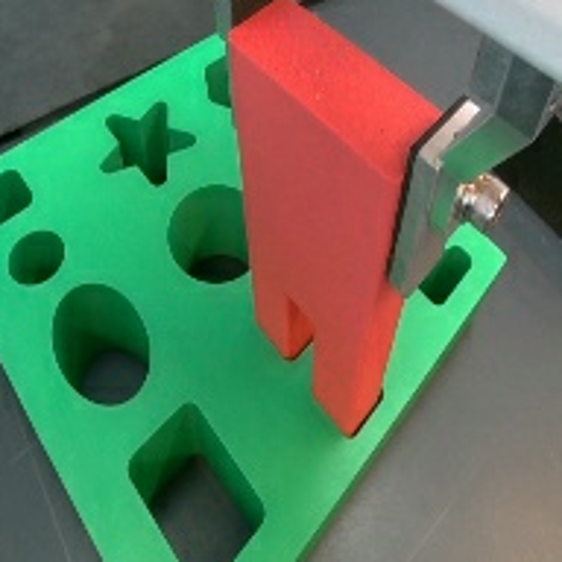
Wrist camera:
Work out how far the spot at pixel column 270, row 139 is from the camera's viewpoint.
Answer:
Somewhere near 13.9 centimeters.
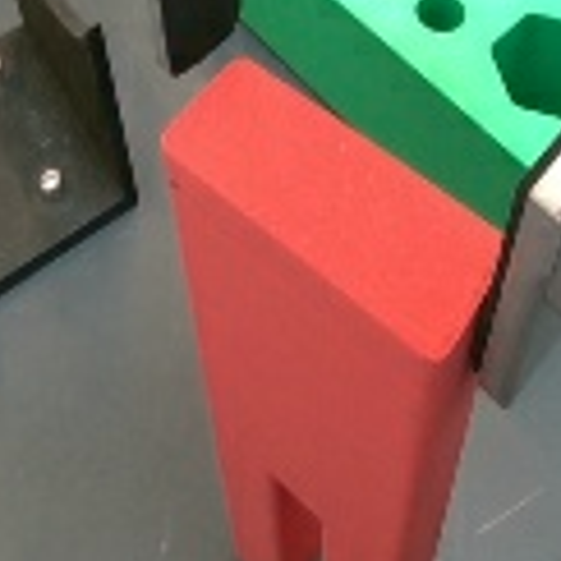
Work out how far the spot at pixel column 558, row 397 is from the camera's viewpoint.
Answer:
Somewhere near 27.7 centimeters.
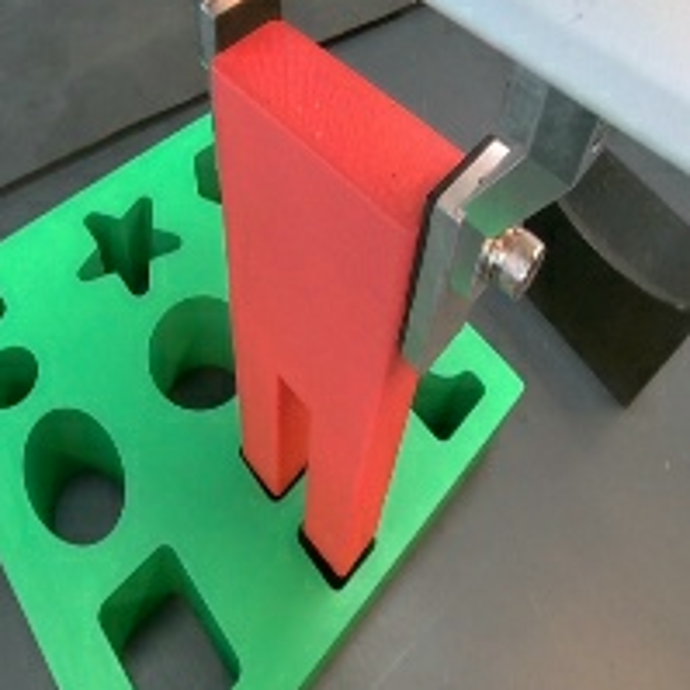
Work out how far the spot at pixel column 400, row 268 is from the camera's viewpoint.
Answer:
Somewhere near 11.6 centimeters.
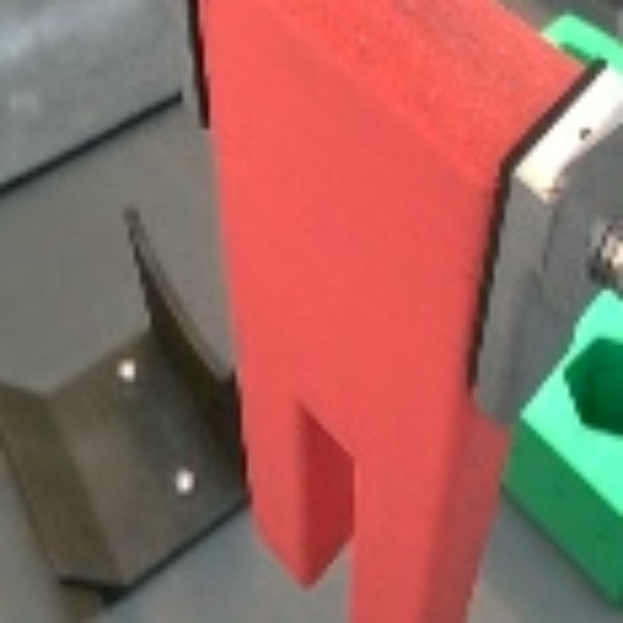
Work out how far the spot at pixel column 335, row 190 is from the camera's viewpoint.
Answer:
Somewhere near 13.5 centimeters.
